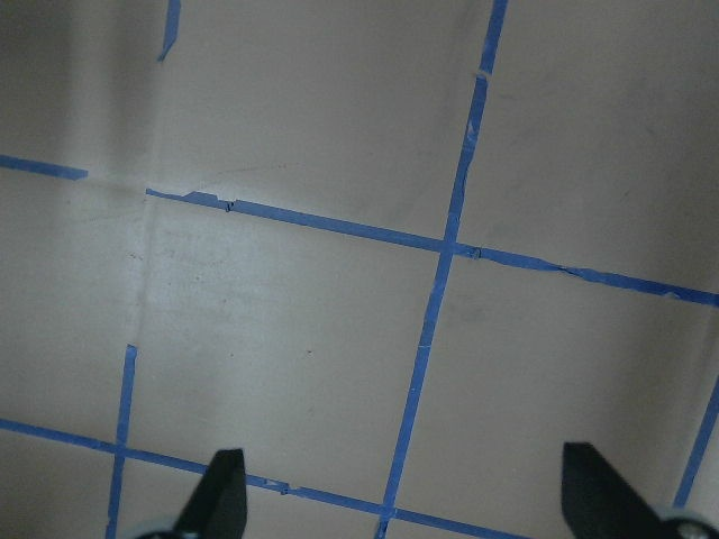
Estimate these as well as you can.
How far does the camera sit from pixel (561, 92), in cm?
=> 39.1 cm
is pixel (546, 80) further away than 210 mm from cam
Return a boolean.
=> True
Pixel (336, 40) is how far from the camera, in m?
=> 0.397 m
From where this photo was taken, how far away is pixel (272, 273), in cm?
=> 43.2 cm
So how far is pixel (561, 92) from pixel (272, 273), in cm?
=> 26.4 cm
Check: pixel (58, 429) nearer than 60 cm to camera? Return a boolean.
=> True
